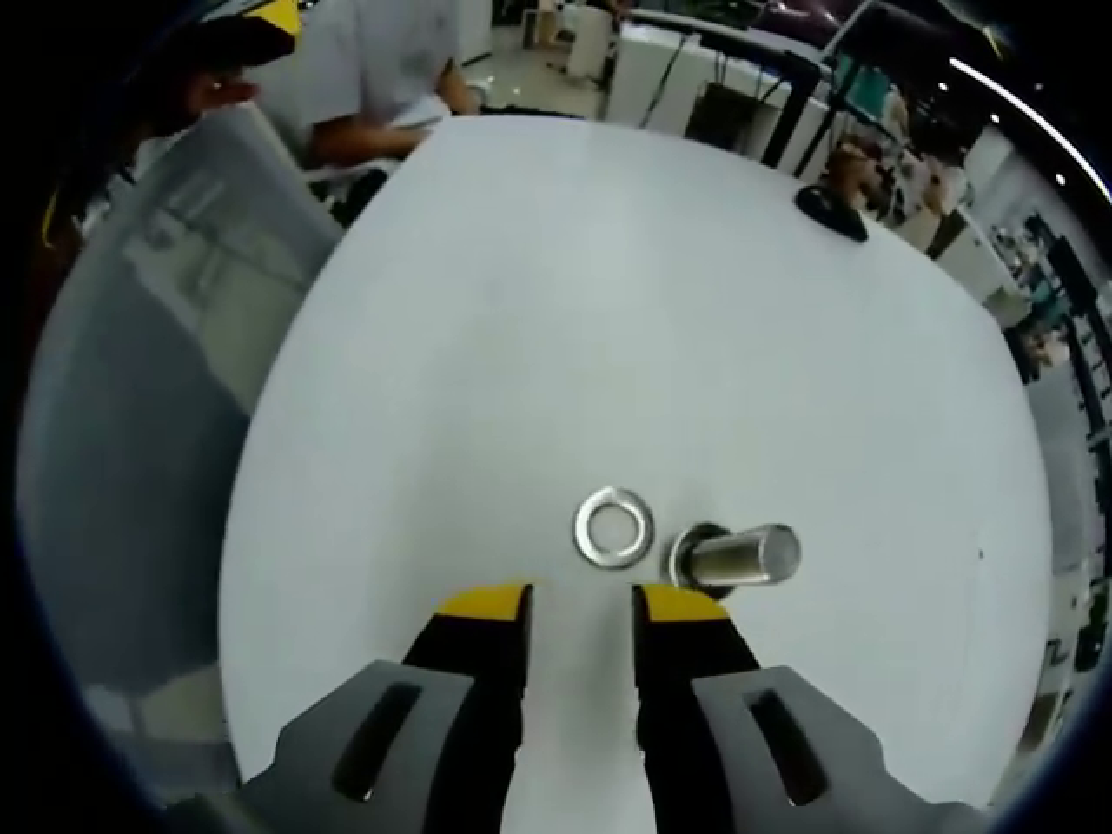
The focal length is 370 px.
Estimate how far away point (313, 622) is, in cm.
12.4
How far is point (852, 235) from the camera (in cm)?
28.9
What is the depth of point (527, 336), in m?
0.192
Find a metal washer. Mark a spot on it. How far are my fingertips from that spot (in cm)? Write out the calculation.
Where the fingertips would meet: pixel (579, 593), depth ≈ 12.5 cm
Metal washer: pixel (612, 496), depth ≈ 16.1 cm
Forward = object depth - fingertip depth = 16.1 - 12.5 = 3.6 cm
Right of the fingertips ≈ 1.5 cm
Down from the fingertips ≈ -3.0 cm
Straight-line distance = √(forward² + right² + down²) = √(3.6² + 1.5² + (-3.0)²) = 4.9 cm
